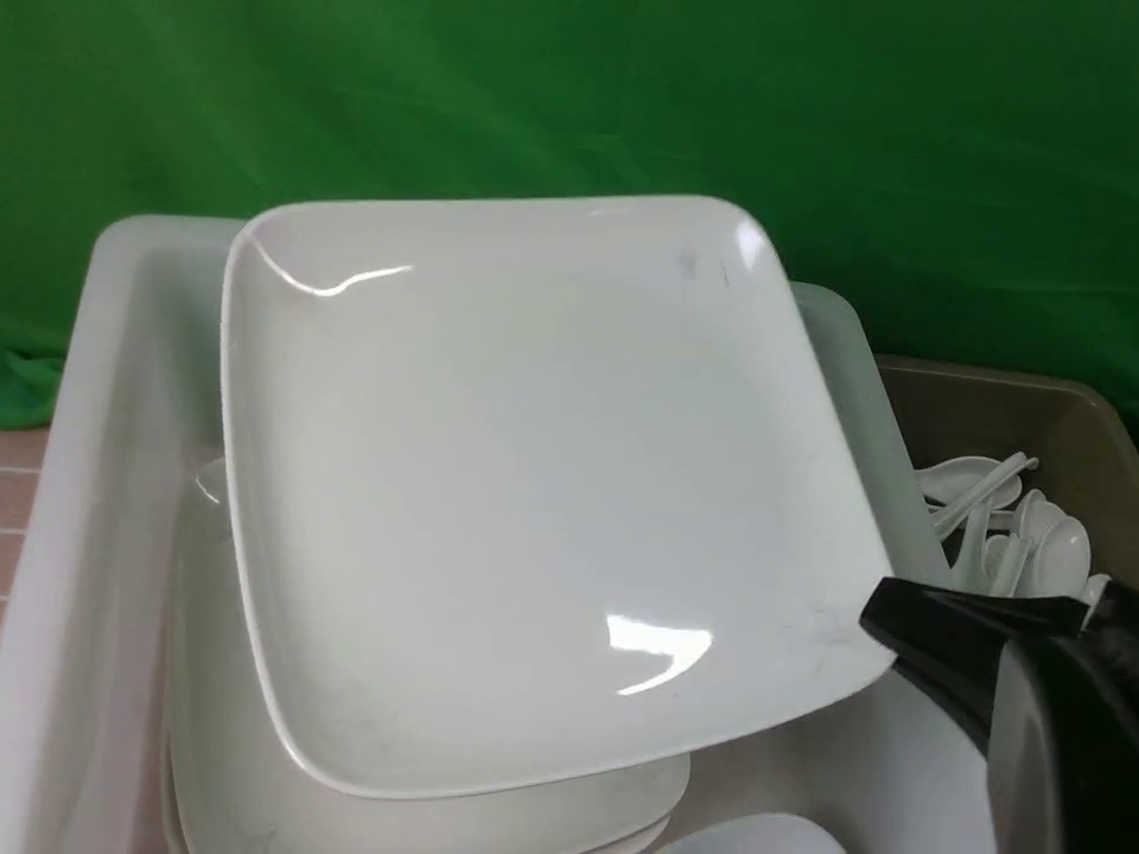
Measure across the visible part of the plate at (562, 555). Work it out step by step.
Actual size ≈ 23.3 cm
Edges: (233, 519), (844, 441)
Size in the image = √((844 − 233)² + (519 − 441)²) = 616 px
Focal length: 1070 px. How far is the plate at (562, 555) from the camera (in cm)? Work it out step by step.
Distance from the camera = focal length × actual size ÷ size in the image = 1070 × 23.3 ÷ 616 = 40.5 cm
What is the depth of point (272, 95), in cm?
51.6
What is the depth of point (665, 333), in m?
0.455
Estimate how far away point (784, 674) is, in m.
0.398
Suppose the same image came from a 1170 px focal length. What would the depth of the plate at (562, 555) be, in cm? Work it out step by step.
Distance from the camera = focal length × actual size ÷ size in the image = 1170 × 23.3 ÷ 616 = 44.3 cm
